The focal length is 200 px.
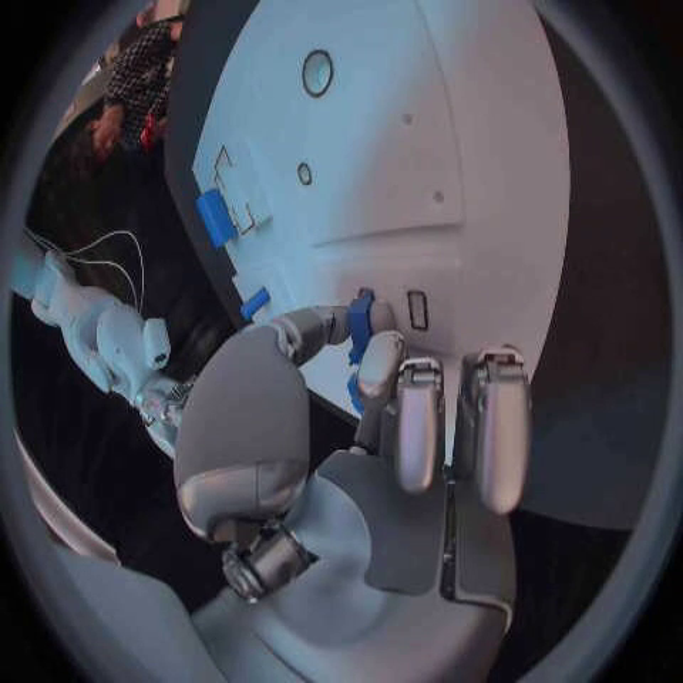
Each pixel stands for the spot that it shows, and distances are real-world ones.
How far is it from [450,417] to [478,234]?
0.123 meters

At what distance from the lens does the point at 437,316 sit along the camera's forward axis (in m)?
0.109

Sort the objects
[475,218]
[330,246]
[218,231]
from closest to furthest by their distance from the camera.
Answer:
[475,218] → [330,246] → [218,231]

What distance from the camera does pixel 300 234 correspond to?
0.479ft

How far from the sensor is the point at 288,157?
10.8cm

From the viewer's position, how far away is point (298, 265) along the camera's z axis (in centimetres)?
17.3

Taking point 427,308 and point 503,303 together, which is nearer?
point 503,303

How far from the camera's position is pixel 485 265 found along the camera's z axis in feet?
0.251

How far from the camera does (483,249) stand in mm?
74

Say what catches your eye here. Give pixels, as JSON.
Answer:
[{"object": "small blue peg", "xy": [360, 322]}]

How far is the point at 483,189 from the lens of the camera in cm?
6.1

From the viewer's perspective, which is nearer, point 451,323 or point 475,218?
point 475,218

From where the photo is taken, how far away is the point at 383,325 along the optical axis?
12.5 centimetres

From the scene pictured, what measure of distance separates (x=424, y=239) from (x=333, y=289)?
8.4 centimetres

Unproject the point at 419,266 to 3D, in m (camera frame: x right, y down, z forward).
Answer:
(0.041, -0.033, 0.100)

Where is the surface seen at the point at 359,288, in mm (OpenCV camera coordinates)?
(10, -31, 138)

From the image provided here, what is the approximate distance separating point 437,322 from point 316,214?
99mm
